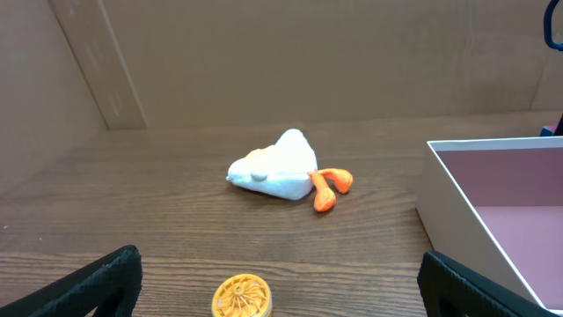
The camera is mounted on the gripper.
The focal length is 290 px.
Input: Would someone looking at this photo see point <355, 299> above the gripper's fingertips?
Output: no
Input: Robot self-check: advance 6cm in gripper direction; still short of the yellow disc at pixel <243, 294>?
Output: yes
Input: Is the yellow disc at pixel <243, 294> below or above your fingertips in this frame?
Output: below
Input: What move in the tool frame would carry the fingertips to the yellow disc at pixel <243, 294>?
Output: 34mm left, 141mm down, 99mm forward
